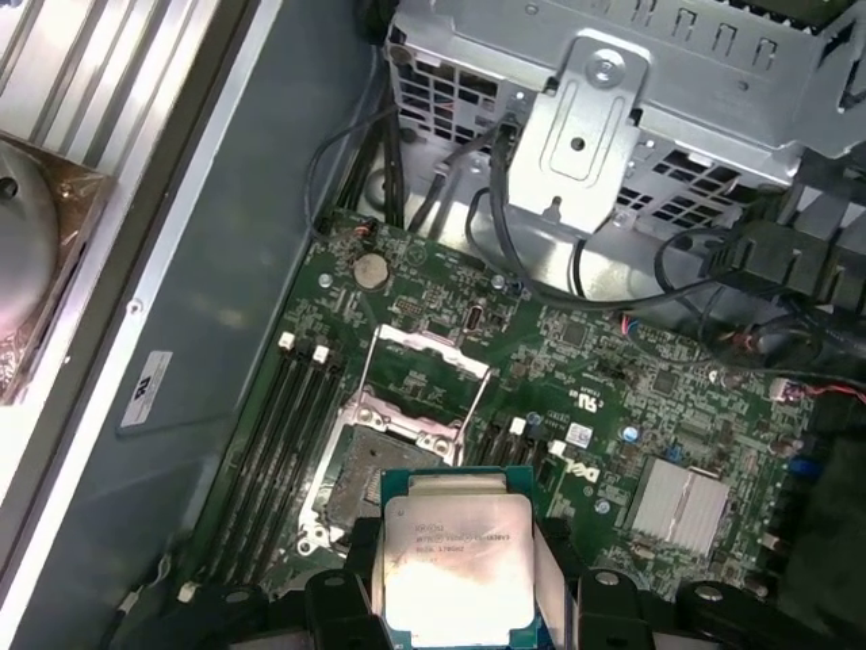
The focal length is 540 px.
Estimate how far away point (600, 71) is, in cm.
23.6
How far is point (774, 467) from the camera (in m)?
0.303
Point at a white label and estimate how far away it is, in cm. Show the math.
Pixel: (145, 392)
Endpoints: (132, 425), (162, 351)
Size in pixels = √((162 − 132)² + (425 − 351)²) = 80 px
Real size ≈ 3.1 cm
Depth = focal length × real size ÷ size in pixels = 540 × 3.1 ÷ 80 = 20.9 cm
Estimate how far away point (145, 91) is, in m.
0.349
